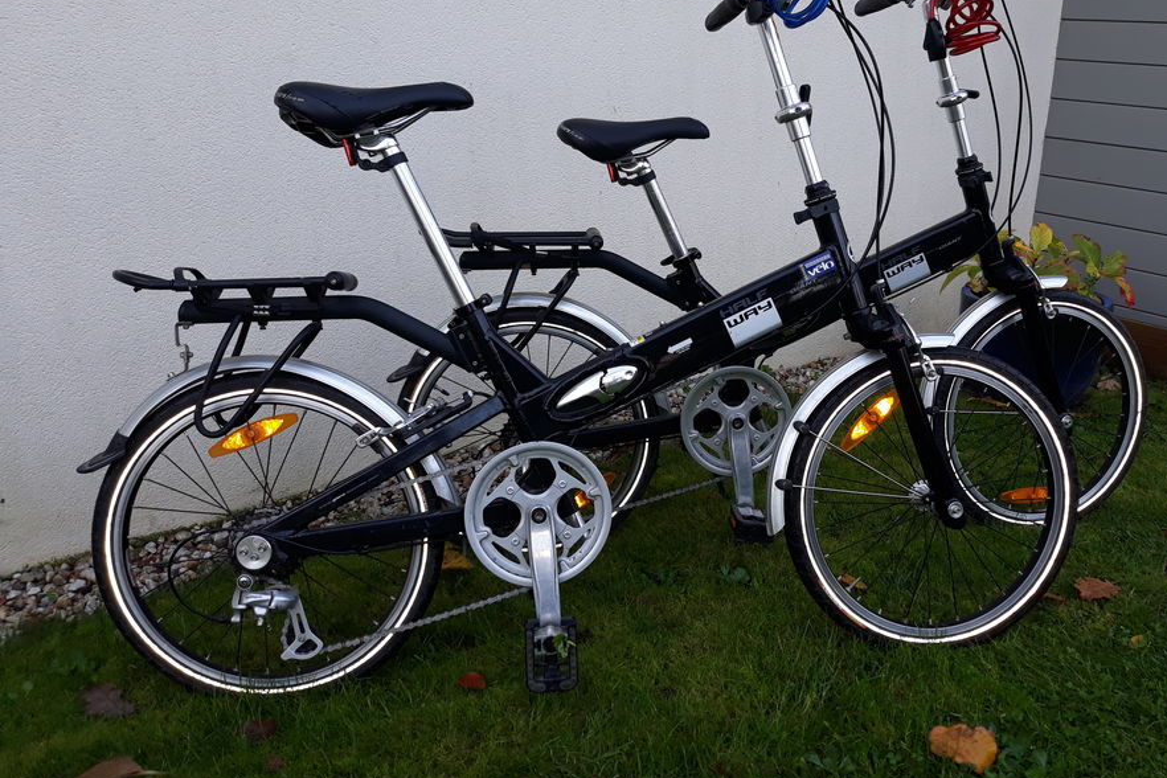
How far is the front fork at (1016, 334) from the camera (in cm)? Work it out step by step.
Edges: (1005, 236), (1073, 407)
True span ~ 34.7 cm
Apparent span = sqrt((1073 - 1005)**2 + (407 - 236)**2) = 184 px
Focal length ~ 1030 px
Depth = focal length * true span / apparent span = 1030 * 34.7 / 184 = 194.2 cm
